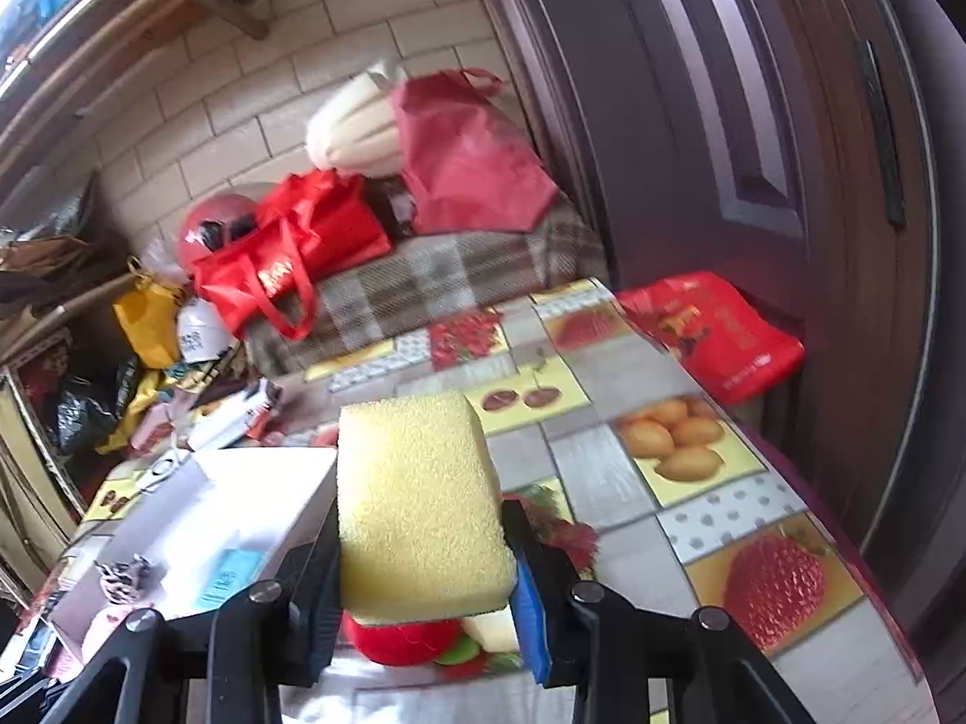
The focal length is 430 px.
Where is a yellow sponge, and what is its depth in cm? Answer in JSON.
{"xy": [425, 551], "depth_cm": 9.3}
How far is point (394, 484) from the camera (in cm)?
10.3
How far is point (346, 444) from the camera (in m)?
0.113
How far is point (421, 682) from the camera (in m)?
0.217
